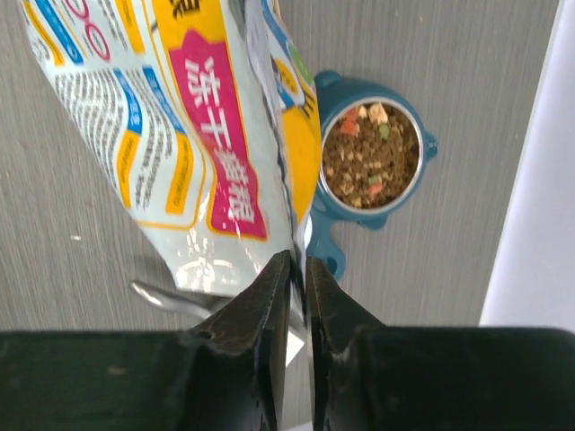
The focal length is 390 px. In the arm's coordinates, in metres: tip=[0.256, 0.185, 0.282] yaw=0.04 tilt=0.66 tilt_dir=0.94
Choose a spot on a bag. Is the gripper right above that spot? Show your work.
Bag: at (181, 78)
Where the gripper would land: (276, 241)
Gap right in the image ≈ -0.027 m
Gap up in the image ≈ 0.065 m
Image right, in the arm's axes = (cos(yaw), sin(yaw)) = (cos(0.04), sin(0.04)) = (0.999, 0.040)
Image up, in the arm's axes = (-sin(yaw), cos(yaw)) = (-0.040, 0.999)
Move = gap right * image right + gap up * image up = -0.027 * (0.999, 0.040) + 0.065 * (-0.040, 0.999) = (-0.030, 0.064) m
Goal = tip + move = (0.256, 0.185) + (-0.030, 0.064) = (0.226, 0.249) m
Length of the move = sqrt((-0.030)^2 + 0.064^2) = 0.071 m
Lined up (within 0.02 m)? 0.071 >= 0.02, so no
